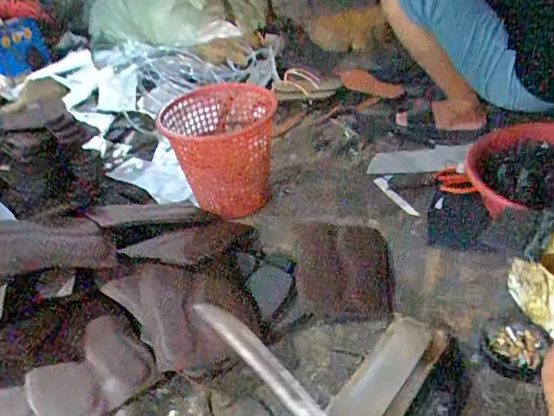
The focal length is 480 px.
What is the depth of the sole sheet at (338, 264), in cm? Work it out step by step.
Opposite edges: (295, 272), (392, 273)
Physical size ≈ 18.1 cm
Size in the image = √((392 - 295)² + (273 - 272)²) = 97 px
Distance = focal length · physical size / size in the image = 480 · 18.1 / 97 = 89.6 cm
